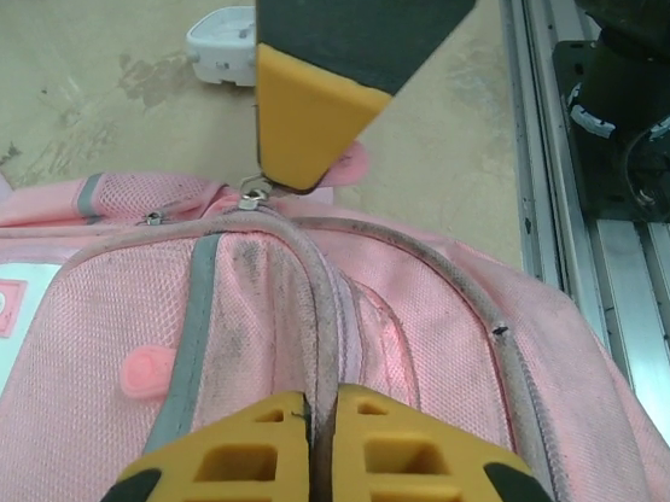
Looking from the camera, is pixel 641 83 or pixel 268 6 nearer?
pixel 268 6

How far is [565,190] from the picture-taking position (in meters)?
0.329

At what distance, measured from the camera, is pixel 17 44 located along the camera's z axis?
53.3cm

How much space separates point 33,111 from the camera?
1.467ft

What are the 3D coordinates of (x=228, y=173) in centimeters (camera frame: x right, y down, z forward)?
(-8.5, -6.2, 37.1)

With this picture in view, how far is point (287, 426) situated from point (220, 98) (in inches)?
15.98

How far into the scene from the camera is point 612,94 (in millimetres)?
317

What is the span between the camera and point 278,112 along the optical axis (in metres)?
0.114

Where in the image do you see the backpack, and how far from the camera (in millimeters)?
[415, 313], 156 millimeters

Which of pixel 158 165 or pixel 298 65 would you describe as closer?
pixel 298 65

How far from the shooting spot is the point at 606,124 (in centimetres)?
33.3

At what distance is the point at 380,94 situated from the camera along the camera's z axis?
110mm

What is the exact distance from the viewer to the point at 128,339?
0.510 feet

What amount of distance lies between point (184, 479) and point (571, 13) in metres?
0.534

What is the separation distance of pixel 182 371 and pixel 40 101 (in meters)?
0.441

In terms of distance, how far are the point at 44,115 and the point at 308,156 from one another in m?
0.437

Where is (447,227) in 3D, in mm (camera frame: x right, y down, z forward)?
(75, -16, 320)
